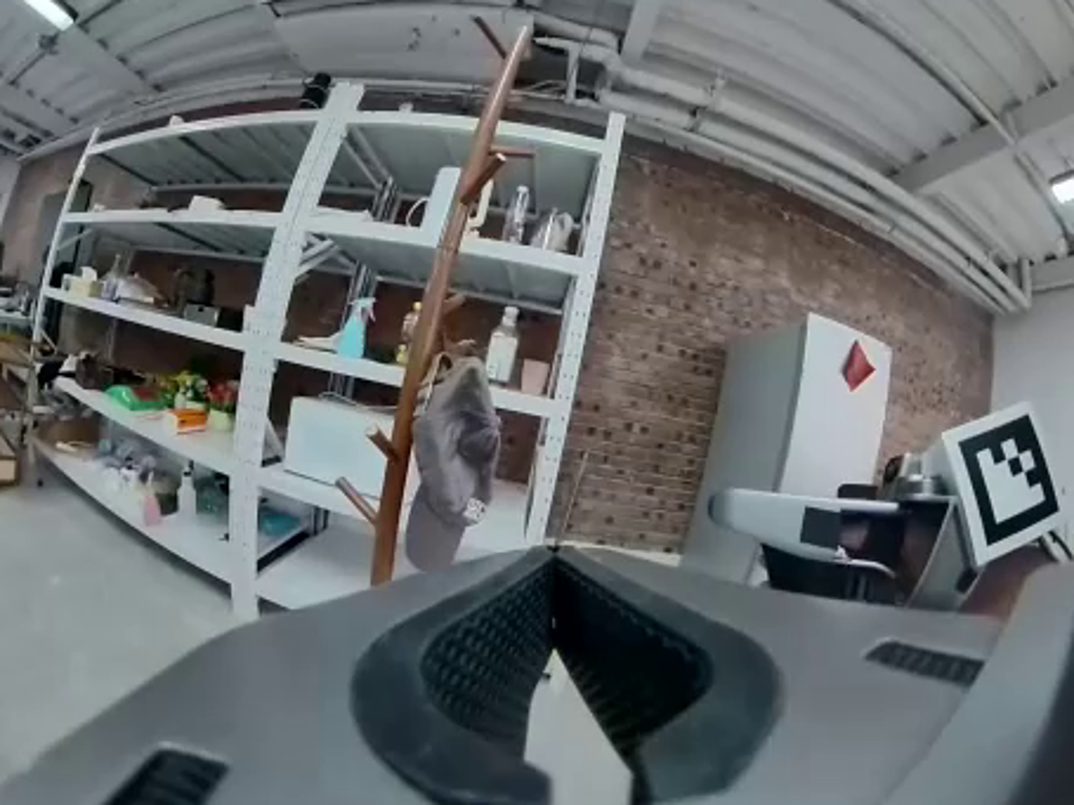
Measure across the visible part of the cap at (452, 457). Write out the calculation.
Real size ≈ 10.7 cm
Edges: (413, 454), (496, 461)
Apparent size = √((496 − 413)² + (461 − 454)²) = 83 px
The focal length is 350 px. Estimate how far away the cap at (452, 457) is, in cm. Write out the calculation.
Distance from the camera = focal length × real size ÷ apparent size = 350 × 10.7 ÷ 83 = 45.1 cm
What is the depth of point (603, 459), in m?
1.649
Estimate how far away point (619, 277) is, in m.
1.664
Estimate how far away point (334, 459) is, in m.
0.997
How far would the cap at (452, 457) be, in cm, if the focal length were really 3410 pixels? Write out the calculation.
Distance from the camera = focal length × real size ÷ apparent size = 3410 × 10.7 ÷ 83 = 439.6 cm
